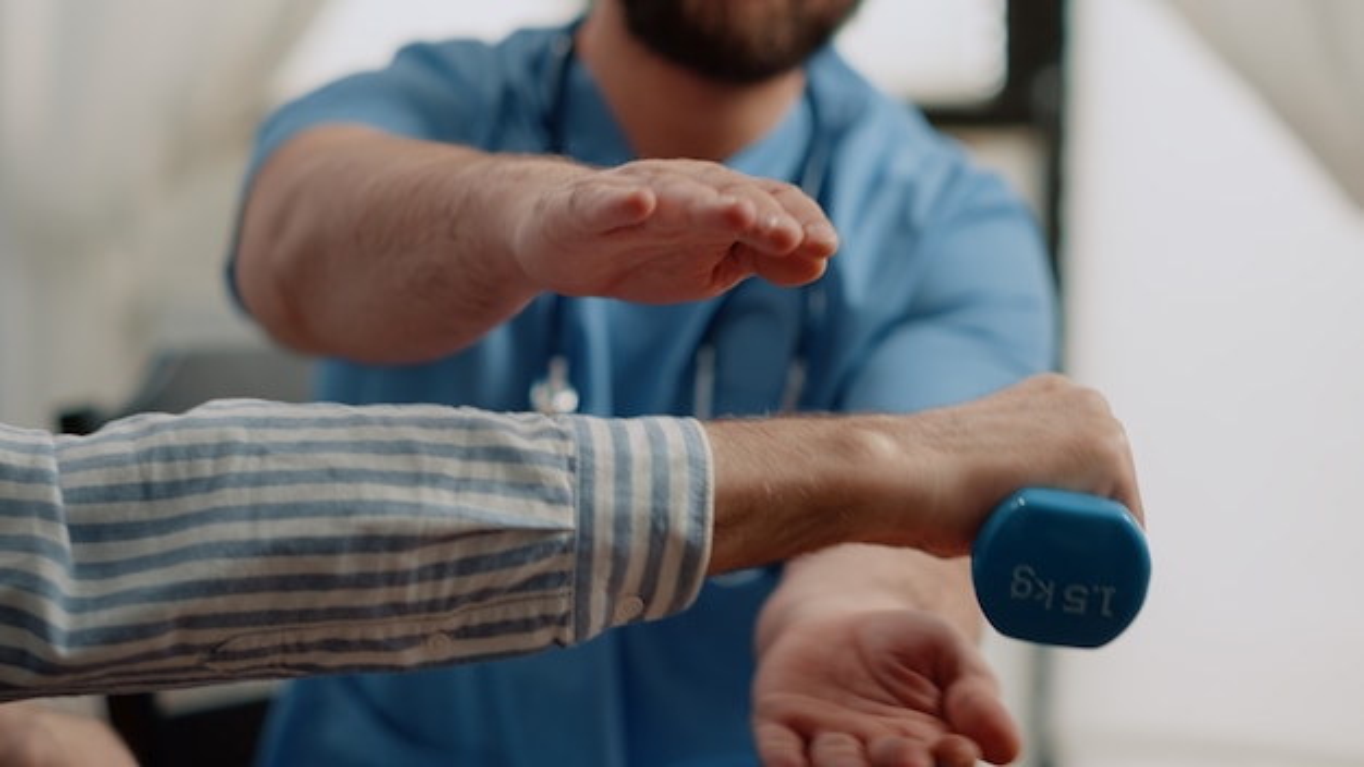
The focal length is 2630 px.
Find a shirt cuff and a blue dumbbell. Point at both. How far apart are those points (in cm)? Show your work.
Shirt cuff: at (639, 519), depth ≈ 115.7 cm
Blue dumbbell: at (1060, 567), depth ≈ 115.1 cm
Gap in the image plane ≈ 18.5 cm
Depth gap = 115.7 − 115.1 = 0.6 cm
Distance = √(gap in the image plane² + depth gap²) = √(18.5² + 0.6²) = 18.5 cm
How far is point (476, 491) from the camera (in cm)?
114.4
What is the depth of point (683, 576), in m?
1.171
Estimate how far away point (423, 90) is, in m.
1.728
